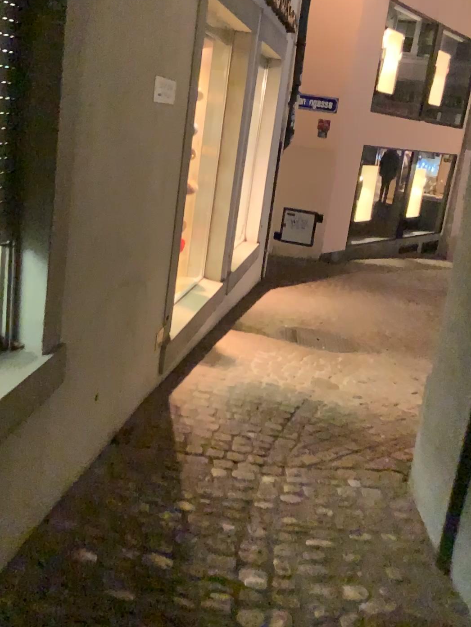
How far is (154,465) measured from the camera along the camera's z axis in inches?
124

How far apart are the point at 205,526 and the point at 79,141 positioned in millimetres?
1462

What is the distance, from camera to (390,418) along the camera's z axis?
416cm

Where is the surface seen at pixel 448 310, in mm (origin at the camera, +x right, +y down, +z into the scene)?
(837, -13, 2790)

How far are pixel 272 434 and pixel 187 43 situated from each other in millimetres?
1988

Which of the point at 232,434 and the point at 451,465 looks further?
the point at 232,434

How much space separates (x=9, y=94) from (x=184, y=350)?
2.98 m

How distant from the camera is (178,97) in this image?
3.41 m

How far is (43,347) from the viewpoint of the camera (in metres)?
2.23

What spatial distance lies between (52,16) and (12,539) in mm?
1536

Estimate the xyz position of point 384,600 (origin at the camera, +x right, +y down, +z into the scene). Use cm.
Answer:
(49, 94, 235)

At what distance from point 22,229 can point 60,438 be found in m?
0.79

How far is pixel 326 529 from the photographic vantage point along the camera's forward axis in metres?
2.79

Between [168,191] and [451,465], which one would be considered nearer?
[451,465]

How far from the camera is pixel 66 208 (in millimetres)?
2193

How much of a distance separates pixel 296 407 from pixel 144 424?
1.00 metres

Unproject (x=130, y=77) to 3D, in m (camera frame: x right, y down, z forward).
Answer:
(-0.39, -0.87, 2.64)

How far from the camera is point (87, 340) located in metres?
2.63

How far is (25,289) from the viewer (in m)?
2.18

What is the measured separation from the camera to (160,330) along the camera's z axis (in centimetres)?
387
